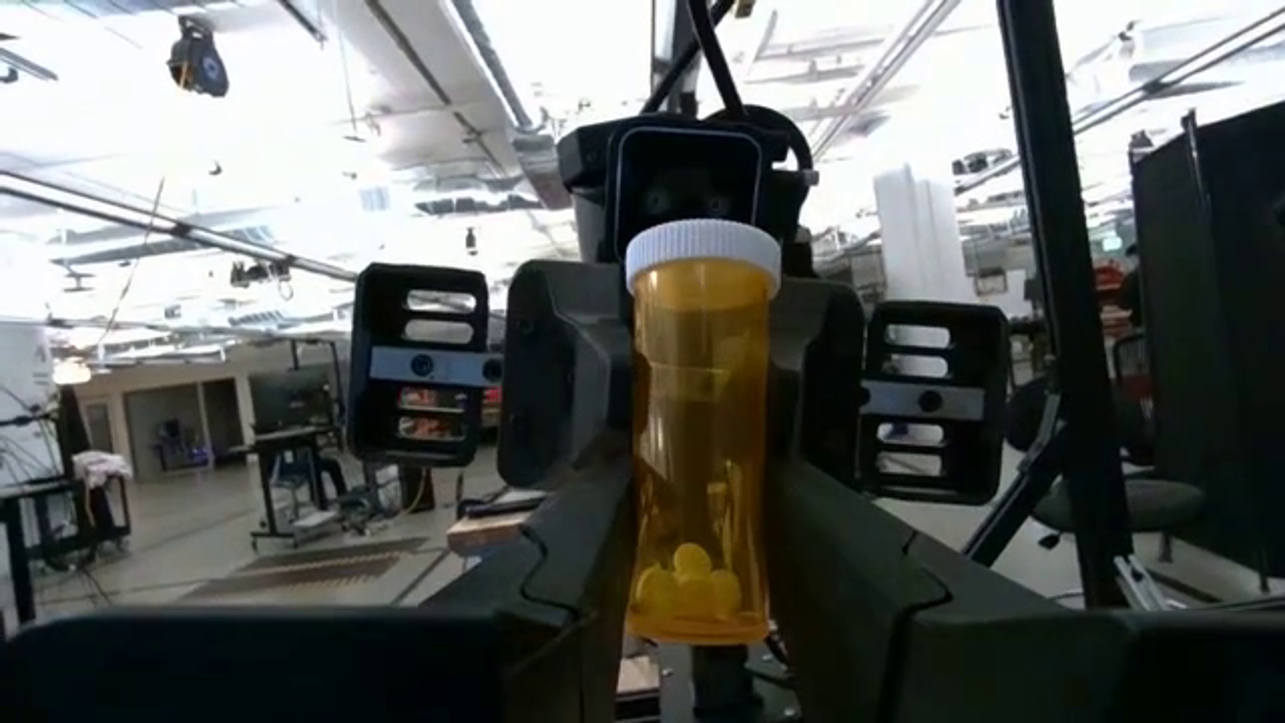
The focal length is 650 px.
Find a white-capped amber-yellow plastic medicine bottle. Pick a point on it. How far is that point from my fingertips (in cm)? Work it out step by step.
Where the fingertips would meet: pixel (707, 480), depth ≈ 11.0 cm
White-capped amber-yellow plastic medicine bottle: pixel (703, 264), depth ≈ 9.7 cm
Forward = object depth − fingertip depth = 9.7 − 11.0 = -1.3 cm
Right of the fingertips ≈ -0.2 cm
Down from the fingertips ≈ -3.4 cm
Distance = √(forward² + right² + down²) = √((-1.3)² + (-0.2)² + (-3.4)²) = 3.6 cm
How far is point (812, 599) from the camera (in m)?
0.080
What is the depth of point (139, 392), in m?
4.976
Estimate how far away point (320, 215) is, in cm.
485.1
